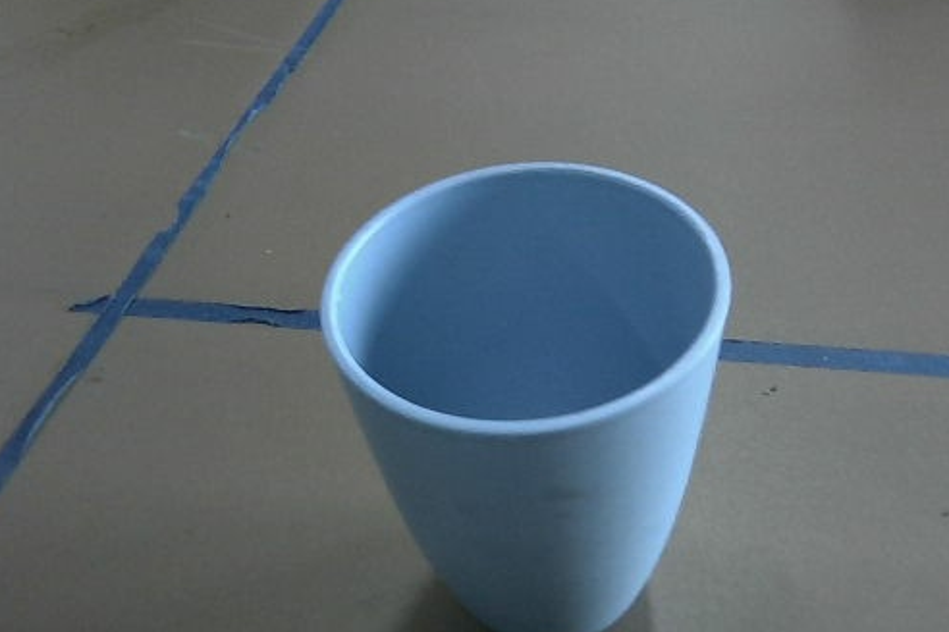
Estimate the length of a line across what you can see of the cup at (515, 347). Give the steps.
True span ≈ 10.6 cm
Opposite edges: (461, 601), (555, 162)
Span in pixels = √((555 - 461)² + (601 - 162)²) = 449 px
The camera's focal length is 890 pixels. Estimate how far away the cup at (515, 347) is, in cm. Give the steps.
Distance from the camera = focal length · true span / span in pixels = 890 · 10.6 / 449 = 21.0 cm
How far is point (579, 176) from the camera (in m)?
0.187
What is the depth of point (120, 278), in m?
0.349
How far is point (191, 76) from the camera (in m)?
0.456
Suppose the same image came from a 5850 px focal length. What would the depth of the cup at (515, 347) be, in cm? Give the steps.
Distance from the camera = focal length · true span / span in pixels = 5850 · 10.6 / 449 = 138.1 cm
